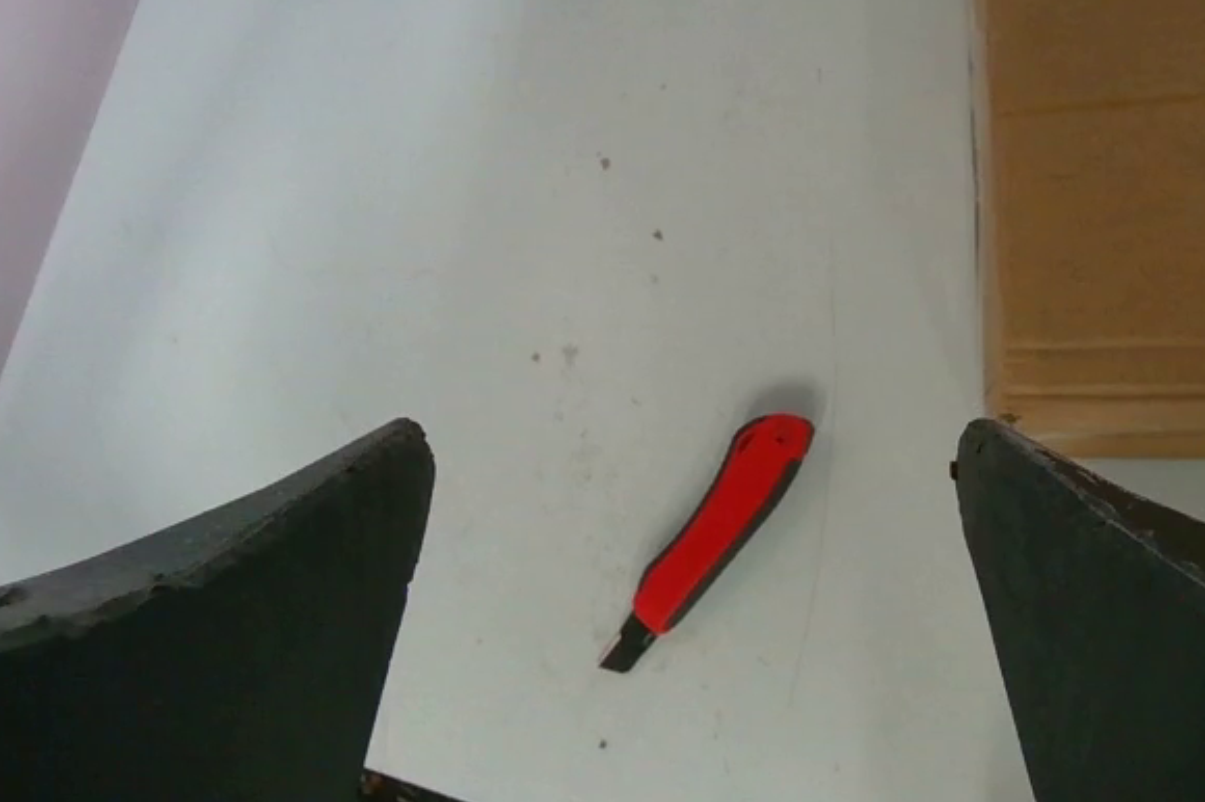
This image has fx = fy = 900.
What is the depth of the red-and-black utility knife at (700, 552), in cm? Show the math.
Actual span: about 17.4 cm
Opposite edges: (621, 672), (791, 416)
Span in pixels = sqrt((791 - 621)^2 + (672 - 416)^2) = 307 px
Depth = focal length * actual span / span in pixels = 900 * 17.4 / 307 = 51.0 cm
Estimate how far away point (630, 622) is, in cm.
50.6
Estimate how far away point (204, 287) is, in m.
0.675
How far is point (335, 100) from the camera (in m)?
0.686
